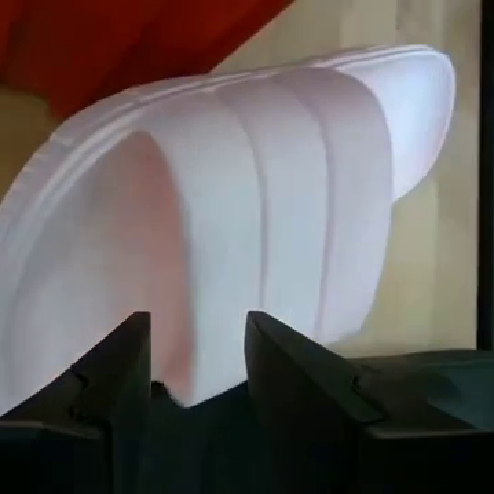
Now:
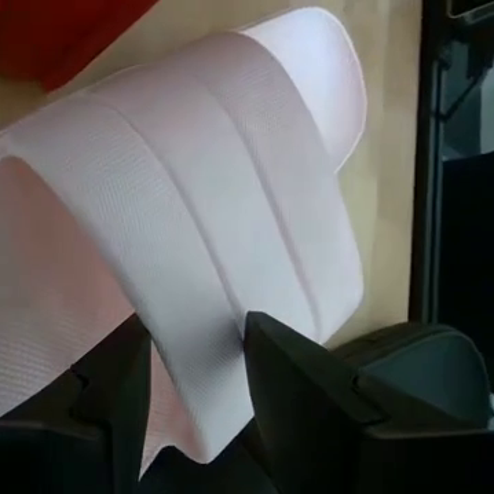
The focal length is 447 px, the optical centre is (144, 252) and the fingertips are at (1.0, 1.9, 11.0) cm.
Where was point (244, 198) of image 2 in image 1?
[308, 213]
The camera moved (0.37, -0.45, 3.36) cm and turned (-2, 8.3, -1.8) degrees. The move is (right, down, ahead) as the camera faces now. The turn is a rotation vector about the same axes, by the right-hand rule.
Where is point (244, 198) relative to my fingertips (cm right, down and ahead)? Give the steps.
Match in image 1: (308, 213)
Lens distortion: small, but the point shifts too little to triangulate reliably
Estimated depth ~ 11.1 cm
Right of the camera = (x - centre x) * depth / focal length = (244 - 144) * 11.1 / 447 = 2.5 cm
Down from the camera = (y - centre y) * depth / focal length = (198 - 252) * 11.1 / 447 = -1.3 cm
Offset = (right, down, depth) - fingertips = (2.5, -1.3, 11.1) - (1.0, 1.9, 11.0) = (1.5, -3.2, 0.1) cm
Between the fingers? no
